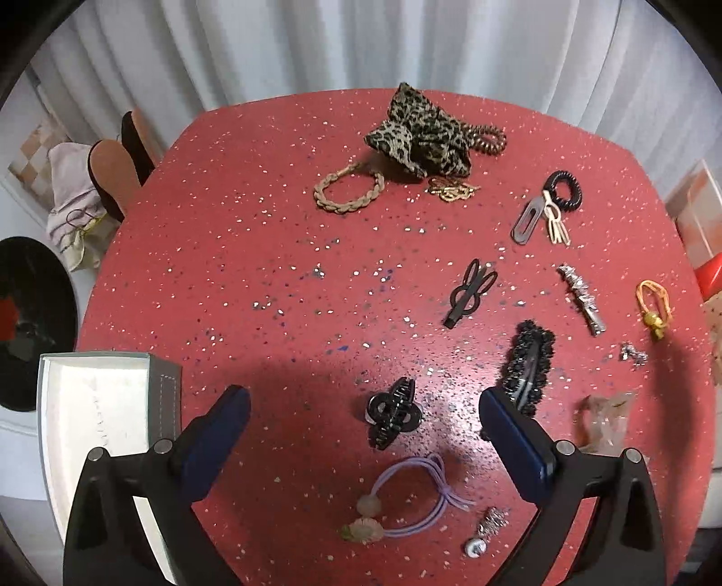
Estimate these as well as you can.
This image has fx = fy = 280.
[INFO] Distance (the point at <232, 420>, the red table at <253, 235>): 16.0 centimeters
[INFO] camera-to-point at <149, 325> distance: 18.1 centimeters
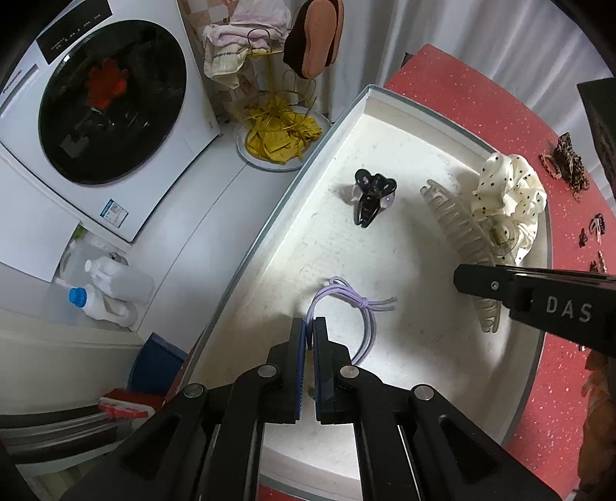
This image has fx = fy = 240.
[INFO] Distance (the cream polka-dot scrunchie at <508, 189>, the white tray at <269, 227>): 16.9 centimeters
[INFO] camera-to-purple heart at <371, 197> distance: 14.6 centimeters
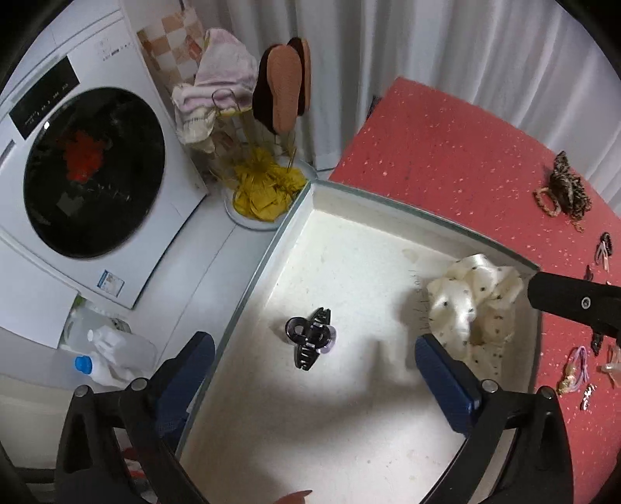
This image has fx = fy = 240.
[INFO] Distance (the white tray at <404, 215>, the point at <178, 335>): 82.2 centimeters
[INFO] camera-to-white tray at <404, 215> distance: 16.7 centimeters
